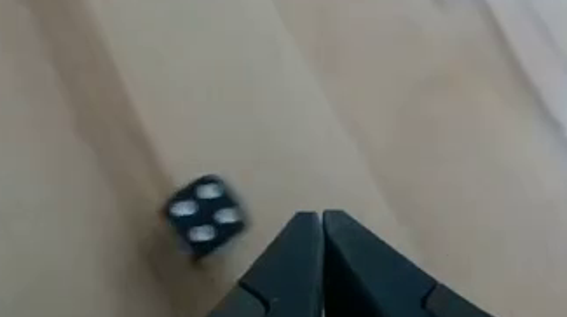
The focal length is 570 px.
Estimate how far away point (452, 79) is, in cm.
14.9
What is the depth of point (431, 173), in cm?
13.7
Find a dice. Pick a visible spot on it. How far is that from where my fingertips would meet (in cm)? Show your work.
Where the fingertips would meet: at (332, 245), depth ≈ 10.9 cm
Dice: at (204, 213), depth ≈ 11.5 cm
Forward = object depth − fingertip depth = 11.5 − 10.9 = 0.6 cm
Right of the fingertips ≈ -2.5 cm
Down from the fingertips ≈ -0.5 cm
Straight-line distance = √(forward² + right² + down²) = √(0.6² + (-2.5)² + (-0.5)²) = 2.6 cm
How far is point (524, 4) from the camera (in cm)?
16.3
